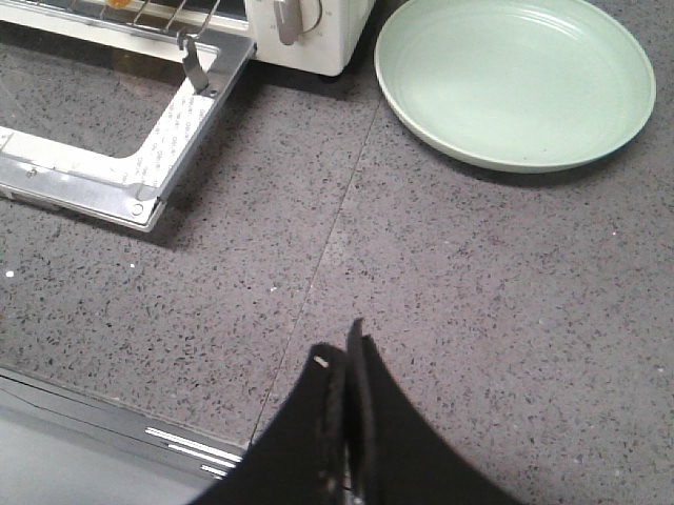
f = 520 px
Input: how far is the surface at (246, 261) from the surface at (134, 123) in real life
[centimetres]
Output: 14.7 centimetres
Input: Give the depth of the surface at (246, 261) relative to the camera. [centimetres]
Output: 32.1 centimetres
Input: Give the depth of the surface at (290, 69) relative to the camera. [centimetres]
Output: 41.2 centimetres
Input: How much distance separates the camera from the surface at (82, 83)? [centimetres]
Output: 40.2 centimetres
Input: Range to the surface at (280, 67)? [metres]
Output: 0.413 metres
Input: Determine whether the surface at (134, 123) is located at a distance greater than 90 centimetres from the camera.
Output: No
